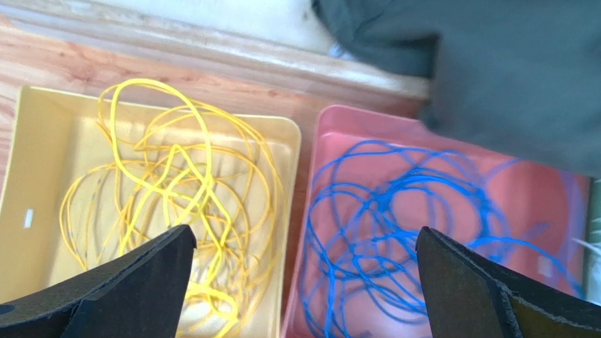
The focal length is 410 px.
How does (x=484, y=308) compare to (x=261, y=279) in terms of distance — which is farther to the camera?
(x=261, y=279)

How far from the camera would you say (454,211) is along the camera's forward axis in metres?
0.35

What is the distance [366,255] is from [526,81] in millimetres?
179

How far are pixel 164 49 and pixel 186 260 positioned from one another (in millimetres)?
242

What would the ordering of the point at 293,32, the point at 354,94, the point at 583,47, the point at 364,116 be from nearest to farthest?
the point at 583,47 < the point at 364,116 < the point at 354,94 < the point at 293,32

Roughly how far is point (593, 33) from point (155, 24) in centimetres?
29.0

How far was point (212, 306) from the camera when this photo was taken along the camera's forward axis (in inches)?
12.63

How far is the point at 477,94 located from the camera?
0.23 metres

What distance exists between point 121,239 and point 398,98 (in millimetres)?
250

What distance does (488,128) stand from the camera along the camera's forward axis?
237mm

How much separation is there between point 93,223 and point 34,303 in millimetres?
280

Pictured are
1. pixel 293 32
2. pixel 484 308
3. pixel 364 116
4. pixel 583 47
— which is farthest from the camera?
pixel 293 32

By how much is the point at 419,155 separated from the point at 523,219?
0.335 ft

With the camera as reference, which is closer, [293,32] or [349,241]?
[349,241]

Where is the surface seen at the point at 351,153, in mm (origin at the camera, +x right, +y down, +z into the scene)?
(44, -13, 349)

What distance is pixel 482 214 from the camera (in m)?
0.34

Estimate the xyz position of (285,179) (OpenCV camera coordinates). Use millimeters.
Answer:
(-13, 10, 346)

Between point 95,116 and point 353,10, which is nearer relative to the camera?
point 353,10

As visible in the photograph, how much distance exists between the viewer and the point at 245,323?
1.061ft

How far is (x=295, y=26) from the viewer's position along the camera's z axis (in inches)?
14.51

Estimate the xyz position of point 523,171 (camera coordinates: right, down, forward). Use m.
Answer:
(0.191, 0.002, 0.343)

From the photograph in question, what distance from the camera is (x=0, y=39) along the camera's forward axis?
36.2 cm

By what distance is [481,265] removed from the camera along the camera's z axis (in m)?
0.10
